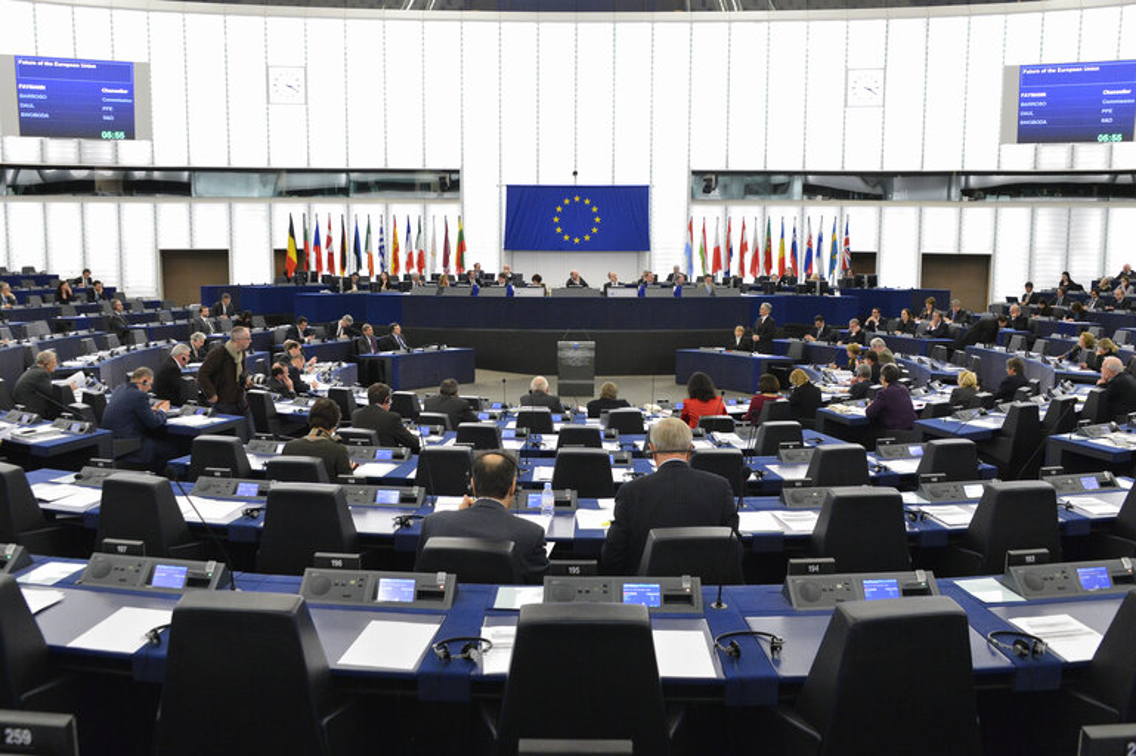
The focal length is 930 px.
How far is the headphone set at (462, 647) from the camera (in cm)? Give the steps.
Endpoints: (431, 648), (493, 645)
Actual size ≈ 20.9 cm
Apparent size = sqrt((493 - 431)^2 + (648 - 645)^2) = 62 px
Distance from the camera = focal length * actual size / apparent size = 930 * 20.9 / 62 = 313.5 cm
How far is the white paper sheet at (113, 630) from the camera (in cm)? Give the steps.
Endpoints: (67, 645), (171, 609)
Actual size ≈ 38.7 cm
Apparent size = sqrt((171 - 67)^2 + (645 - 609)^2) = 110 px
Distance from the camera = focal length * actual size / apparent size = 930 * 38.7 / 110 = 327.2 cm
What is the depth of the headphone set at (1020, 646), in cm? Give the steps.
Endpoints: (989, 632), (1045, 654)
Actual size ≈ 20.5 cm
Apparent size = sqrt((1045 - 989)^2 + (654 - 632)^2) = 60 px
Distance from the camera = focal length * actual size / apparent size = 930 * 20.5 / 60 = 317.8 cm
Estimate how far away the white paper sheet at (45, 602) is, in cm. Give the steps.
Endpoints: (23, 598), (64, 598)
Actual size ≈ 15.6 cm
Apparent size = 64 - 23 = 41 px
Distance from the camera = focal length * actual size / apparent size = 930 * 15.6 / 41 = 353.9 cm
